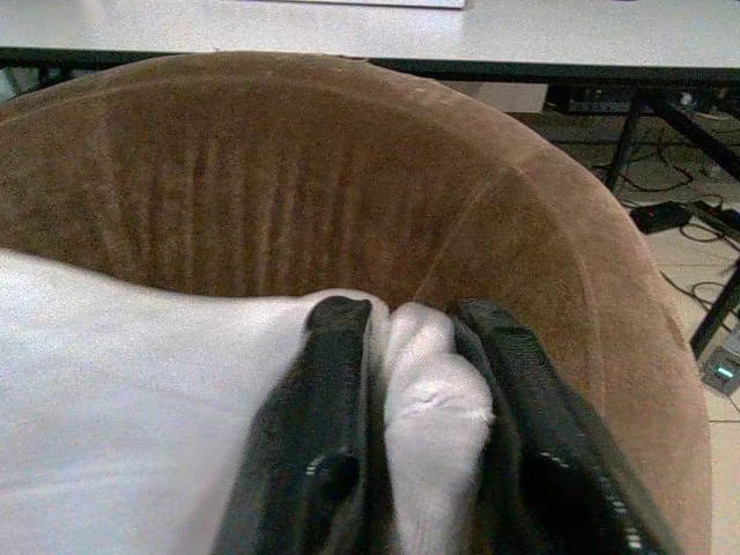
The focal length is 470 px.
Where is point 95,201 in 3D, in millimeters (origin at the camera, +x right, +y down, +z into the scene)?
(-316, -83, 538)

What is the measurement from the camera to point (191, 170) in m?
0.528

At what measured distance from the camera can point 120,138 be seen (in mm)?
533

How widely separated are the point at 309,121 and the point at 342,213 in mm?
107

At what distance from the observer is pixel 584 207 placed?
39.0 cm

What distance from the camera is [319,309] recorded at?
0.284 feet

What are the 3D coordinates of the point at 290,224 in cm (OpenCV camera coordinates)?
(-8.5, -5.3, 51.3)

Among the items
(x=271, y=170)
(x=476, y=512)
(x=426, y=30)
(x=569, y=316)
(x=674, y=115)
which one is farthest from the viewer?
(x=674, y=115)

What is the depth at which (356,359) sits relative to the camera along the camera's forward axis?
69mm

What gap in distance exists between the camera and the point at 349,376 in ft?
0.214

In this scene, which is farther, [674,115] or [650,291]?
[674,115]

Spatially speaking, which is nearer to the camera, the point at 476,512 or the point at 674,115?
the point at 476,512

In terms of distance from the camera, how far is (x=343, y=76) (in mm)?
515

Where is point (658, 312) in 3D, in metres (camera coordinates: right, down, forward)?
(0.211, 0.028, 0.334)

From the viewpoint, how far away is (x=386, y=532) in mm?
59

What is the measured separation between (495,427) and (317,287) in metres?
0.459

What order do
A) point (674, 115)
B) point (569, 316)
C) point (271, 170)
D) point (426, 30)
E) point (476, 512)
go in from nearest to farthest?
point (476, 512)
point (569, 316)
point (271, 170)
point (426, 30)
point (674, 115)

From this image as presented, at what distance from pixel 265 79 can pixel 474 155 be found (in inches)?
10.10

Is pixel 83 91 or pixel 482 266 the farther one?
pixel 83 91

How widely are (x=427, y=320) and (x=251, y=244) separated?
18.41 inches

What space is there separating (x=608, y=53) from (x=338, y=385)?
0.729 meters

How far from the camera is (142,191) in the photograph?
538 millimetres
